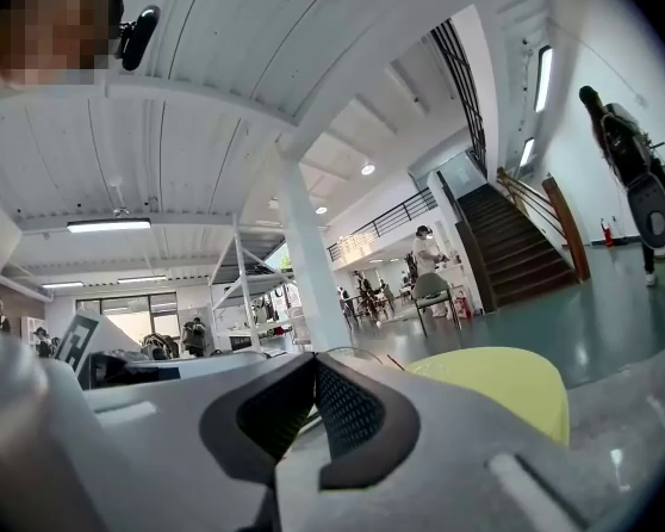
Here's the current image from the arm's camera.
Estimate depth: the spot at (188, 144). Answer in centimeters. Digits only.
125

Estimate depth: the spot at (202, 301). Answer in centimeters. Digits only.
459

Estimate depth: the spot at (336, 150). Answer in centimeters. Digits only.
604

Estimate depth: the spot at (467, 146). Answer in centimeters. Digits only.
519

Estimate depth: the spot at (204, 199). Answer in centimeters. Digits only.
206

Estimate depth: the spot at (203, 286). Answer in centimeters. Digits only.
473

